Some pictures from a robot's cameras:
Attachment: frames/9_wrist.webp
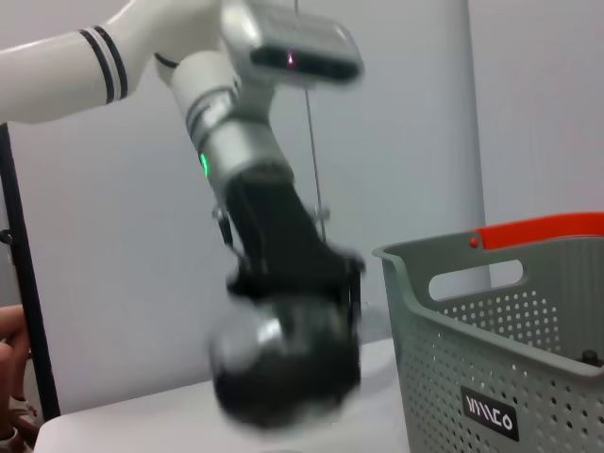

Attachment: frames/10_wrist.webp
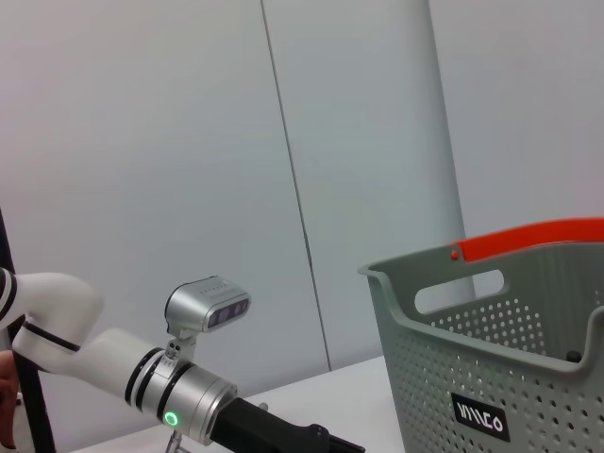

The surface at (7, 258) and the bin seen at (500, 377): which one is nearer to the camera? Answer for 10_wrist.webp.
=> The bin seen at (500, 377).
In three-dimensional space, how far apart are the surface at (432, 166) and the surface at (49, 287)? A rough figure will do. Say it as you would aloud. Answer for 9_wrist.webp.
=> Twenty-three inches.
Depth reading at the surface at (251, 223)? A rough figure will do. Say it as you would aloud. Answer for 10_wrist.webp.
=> Thirty-three inches.
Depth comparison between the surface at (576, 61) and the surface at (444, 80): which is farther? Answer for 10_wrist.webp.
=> The surface at (444, 80).
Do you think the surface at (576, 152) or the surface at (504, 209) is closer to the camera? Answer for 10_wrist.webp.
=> The surface at (576, 152).
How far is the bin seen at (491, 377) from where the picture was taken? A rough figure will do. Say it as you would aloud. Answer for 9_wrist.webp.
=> Fourteen inches.
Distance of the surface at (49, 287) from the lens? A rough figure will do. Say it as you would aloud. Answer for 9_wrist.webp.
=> Twenty-nine inches.
